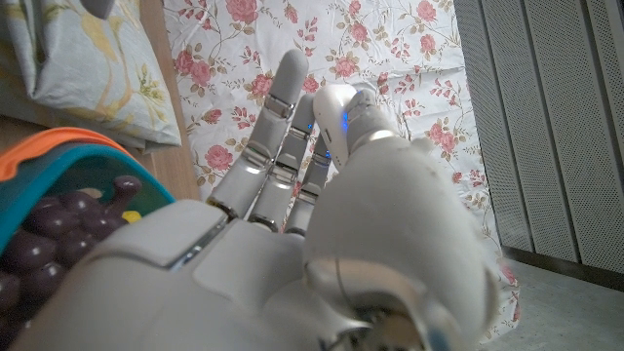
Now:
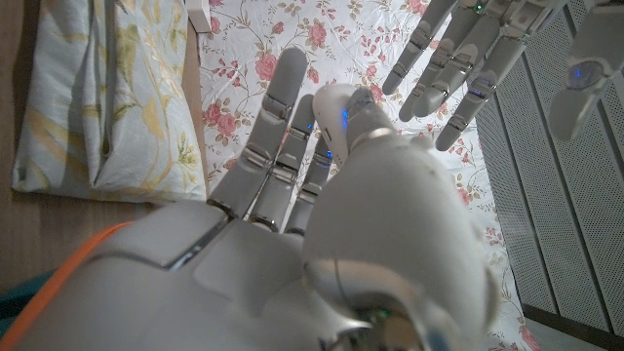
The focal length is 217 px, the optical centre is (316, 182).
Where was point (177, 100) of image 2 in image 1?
[132, 27]
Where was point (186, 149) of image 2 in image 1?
[149, 83]
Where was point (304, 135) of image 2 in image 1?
on the gripper
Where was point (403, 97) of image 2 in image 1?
[389, 36]
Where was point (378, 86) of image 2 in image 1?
[363, 24]
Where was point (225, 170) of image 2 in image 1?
[204, 122]
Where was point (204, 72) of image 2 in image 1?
[169, 14]
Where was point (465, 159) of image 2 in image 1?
[452, 101]
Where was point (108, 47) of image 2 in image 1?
out of view
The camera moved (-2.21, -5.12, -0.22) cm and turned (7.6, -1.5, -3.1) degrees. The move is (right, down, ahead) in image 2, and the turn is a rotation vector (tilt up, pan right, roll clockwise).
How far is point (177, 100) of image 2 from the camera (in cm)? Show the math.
Match in image 1: (132, 27)
Lens distortion: small, but non-square pixels can throw off triangulation
Depth ≈ 32.3 cm
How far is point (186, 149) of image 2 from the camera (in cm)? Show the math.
Match in image 1: (149, 83)
Lens distortion: small, but non-square pixels can throw off triangulation
Depth ≈ 31.6 cm
